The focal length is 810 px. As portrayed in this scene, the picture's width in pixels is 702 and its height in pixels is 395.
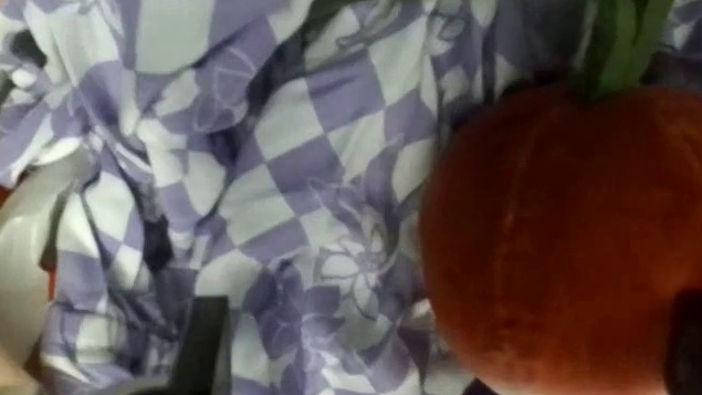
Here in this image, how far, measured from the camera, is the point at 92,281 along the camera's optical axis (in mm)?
194

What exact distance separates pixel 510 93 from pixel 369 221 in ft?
0.147

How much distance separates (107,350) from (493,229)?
0.096 meters

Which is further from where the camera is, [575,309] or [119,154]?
[119,154]

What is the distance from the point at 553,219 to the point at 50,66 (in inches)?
4.22

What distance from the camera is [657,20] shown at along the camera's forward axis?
172 millimetres

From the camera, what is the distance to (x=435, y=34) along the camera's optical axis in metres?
0.186

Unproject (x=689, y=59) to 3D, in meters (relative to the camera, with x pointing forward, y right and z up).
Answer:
(0.194, 0.078, 0.032)

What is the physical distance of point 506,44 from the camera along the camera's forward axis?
193 mm

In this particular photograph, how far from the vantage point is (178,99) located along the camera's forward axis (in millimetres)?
169

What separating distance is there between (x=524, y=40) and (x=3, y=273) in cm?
13.7

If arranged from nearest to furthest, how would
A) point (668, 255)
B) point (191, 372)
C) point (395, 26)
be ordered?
point (191, 372) → point (668, 255) → point (395, 26)

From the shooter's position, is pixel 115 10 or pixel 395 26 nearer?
pixel 115 10

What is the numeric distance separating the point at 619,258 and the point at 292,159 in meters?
0.073

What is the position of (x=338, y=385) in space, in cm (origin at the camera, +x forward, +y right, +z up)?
(18.9, -0.3, -4.4)

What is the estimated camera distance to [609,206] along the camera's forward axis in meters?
0.156

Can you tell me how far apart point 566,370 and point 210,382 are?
0.247ft

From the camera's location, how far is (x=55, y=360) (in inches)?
7.48

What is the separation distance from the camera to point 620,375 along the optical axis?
0.160m

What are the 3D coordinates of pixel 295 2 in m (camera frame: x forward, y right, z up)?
(0.161, -0.011, 0.038)

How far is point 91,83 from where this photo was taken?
168 mm

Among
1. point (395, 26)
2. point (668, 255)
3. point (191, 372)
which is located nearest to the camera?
point (191, 372)

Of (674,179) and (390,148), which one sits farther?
(390,148)
